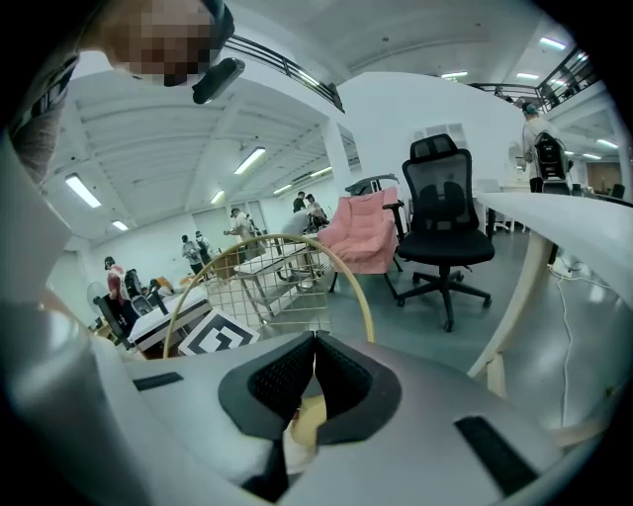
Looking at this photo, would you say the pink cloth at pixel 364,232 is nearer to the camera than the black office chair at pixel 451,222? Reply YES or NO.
NO.
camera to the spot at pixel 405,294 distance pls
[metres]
0.960 m.
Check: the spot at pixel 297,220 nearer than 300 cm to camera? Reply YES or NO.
YES.
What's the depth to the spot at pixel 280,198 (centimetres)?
517.8 cm.
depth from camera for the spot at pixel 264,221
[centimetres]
496.1 cm.
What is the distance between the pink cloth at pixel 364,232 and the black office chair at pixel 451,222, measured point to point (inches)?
30.2 in.
